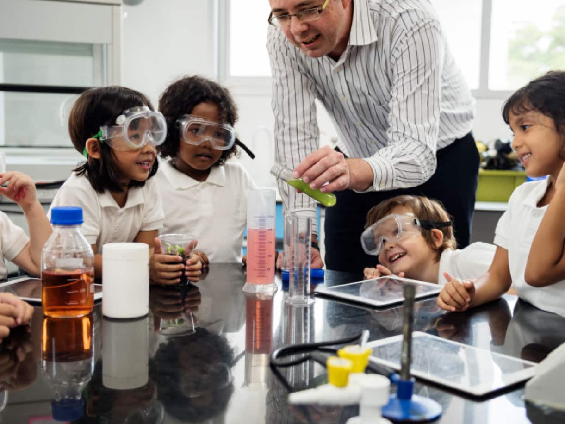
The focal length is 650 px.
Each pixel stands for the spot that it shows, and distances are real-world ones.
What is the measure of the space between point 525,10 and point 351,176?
3.27m

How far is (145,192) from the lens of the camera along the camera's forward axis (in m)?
1.91

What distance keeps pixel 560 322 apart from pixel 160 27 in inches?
147

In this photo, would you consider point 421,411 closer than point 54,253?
Yes

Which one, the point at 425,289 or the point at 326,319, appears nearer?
the point at 326,319

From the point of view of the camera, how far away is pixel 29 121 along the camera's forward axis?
2.92 m

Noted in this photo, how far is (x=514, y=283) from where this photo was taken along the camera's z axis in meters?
1.45

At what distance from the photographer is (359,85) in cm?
194

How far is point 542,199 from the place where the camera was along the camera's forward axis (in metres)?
1.54

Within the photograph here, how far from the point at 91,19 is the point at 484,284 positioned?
2078 mm

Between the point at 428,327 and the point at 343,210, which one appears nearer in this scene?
the point at 428,327

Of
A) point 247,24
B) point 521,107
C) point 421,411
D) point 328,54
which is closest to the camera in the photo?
point 421,411

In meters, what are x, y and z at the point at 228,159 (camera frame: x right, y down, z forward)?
(-0.20, -0.19, 2.38)

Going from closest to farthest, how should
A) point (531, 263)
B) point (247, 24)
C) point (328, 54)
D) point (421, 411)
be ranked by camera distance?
point (421, 411), point (531, 263), point (328, 54), point (247, 24)

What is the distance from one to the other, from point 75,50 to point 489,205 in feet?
7.81

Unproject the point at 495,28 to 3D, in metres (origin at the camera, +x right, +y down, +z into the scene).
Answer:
(1.43, -1.24, 4.27)

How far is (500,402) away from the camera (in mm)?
791

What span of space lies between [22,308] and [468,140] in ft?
4.86

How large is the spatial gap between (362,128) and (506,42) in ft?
8.72

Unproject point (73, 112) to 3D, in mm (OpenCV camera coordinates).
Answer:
(-587, -281, 1847)

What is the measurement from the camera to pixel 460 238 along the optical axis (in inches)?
84.3

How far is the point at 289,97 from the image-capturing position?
79.8 inches

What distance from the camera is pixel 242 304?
1.31 meters
